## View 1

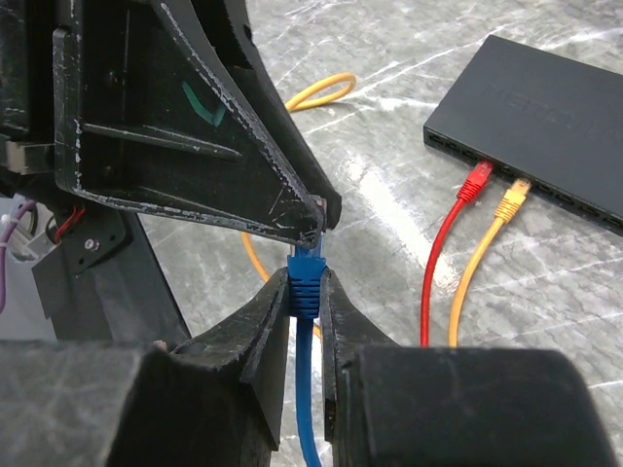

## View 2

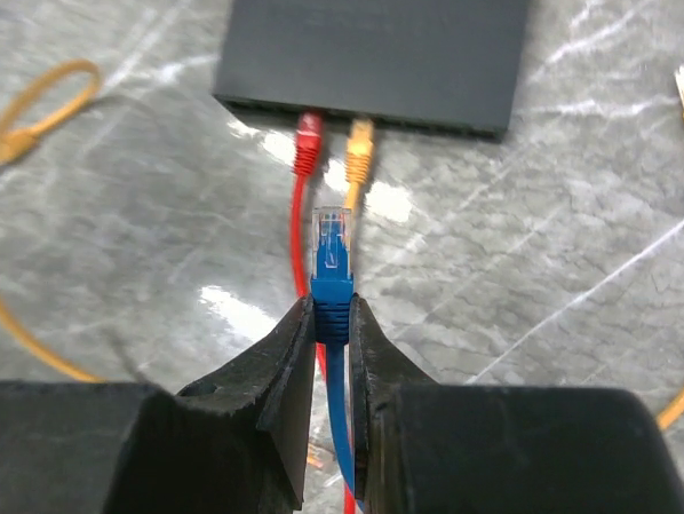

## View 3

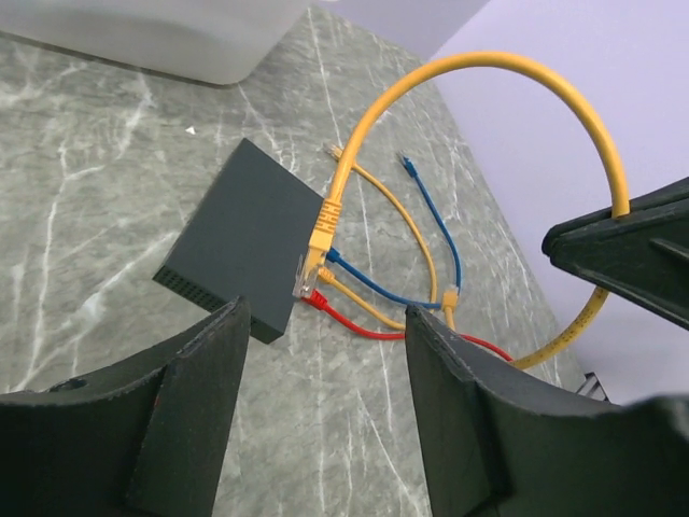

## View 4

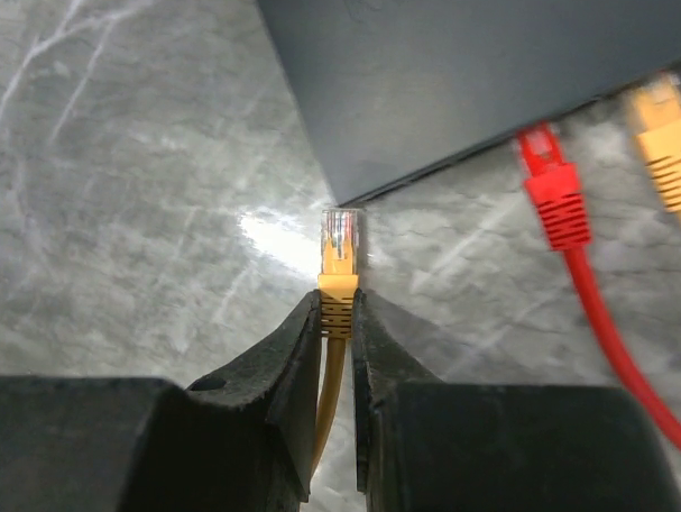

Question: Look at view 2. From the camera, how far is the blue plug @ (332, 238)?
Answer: 5.3 in

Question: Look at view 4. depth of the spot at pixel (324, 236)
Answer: 5.8 in

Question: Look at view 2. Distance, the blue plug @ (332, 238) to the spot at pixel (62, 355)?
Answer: 9.3 in

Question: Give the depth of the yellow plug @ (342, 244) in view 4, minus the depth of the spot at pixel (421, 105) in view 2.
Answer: -3.1 in

